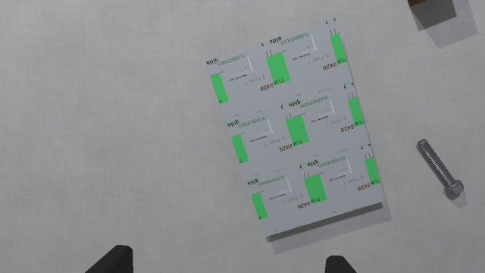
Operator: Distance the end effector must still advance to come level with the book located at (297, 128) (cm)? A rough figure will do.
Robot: 25 centimetres
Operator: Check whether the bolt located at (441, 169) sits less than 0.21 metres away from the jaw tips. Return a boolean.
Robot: False
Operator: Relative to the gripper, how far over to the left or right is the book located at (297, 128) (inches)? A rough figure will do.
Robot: 2 inches right
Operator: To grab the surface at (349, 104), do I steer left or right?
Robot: Right
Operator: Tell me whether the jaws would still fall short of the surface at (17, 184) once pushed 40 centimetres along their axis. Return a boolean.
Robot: False
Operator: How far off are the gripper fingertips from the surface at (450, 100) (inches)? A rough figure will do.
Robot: 14 inches
